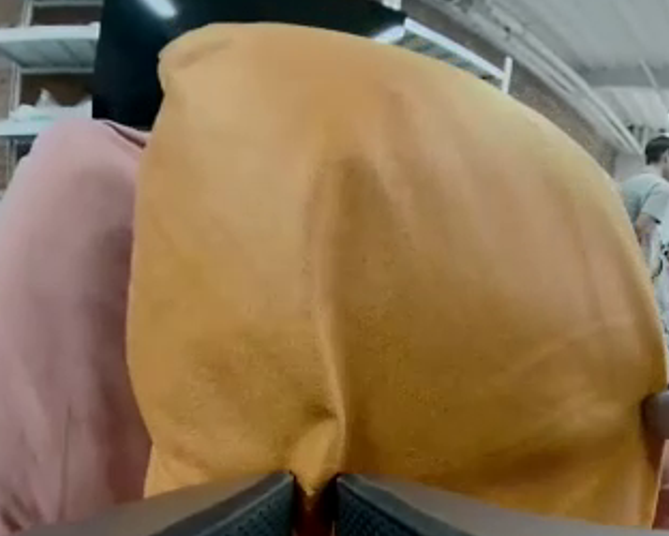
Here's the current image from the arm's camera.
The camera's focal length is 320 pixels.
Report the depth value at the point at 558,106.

Approximately 127.1 in

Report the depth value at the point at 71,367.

Approximately 5.3 in

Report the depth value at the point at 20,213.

Approximately 5.9 in

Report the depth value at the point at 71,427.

Approximately 4.9 in

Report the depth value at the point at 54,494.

Approximately 4.0 in

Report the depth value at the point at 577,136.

Approximately 139.5 in

